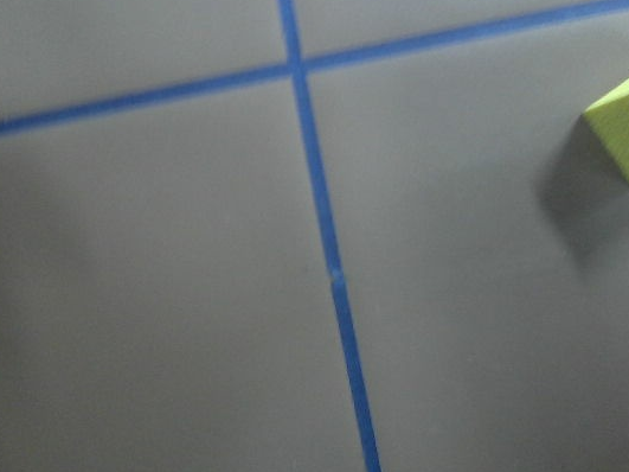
What's the z-distance of pixel (x=236, y=458) from the camera? Answer: About 36.3 cm from the camera.
What's the range from the camera to pixel (x=541, y=365)? Answer: It's roughly 35.6 cm from the lens.
what's the real distance pixel (x=541, y=365) to pixel (x=236, y=458) Answer: roughly 20.8 cm
Find the depth of pixel (x=393, y=433). Answer: Somewhere near 36.0 cm.
Give me the range from the camera to pixel (x=44, y=34). Answer: About 35.1 cm from the camera.
Looking at this photo, what's the depth of pixel (x=290, y=427)? Answer: Somewhere near 36.1 cm.
What is the distance between the camera and pixel (x=187, y=82)? Answer: 35.2 cm or so.
